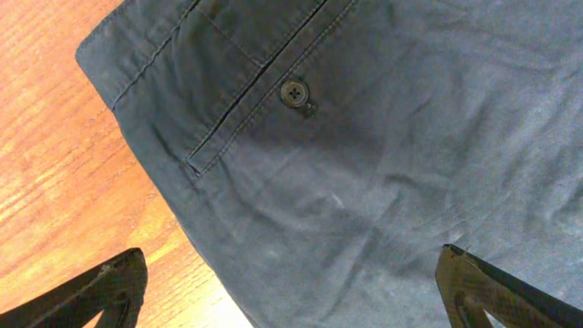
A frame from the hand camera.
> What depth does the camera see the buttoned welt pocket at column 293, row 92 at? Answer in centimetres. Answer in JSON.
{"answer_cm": 16.5}
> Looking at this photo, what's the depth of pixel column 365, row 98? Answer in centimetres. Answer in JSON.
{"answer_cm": 16.1}
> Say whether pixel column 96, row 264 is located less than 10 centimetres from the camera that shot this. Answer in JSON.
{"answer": false}
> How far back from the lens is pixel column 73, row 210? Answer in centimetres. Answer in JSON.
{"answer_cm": 19.2}
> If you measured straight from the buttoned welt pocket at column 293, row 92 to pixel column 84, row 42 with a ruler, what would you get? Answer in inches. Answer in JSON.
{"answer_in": 5.1}
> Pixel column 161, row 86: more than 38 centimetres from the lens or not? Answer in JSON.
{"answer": false}
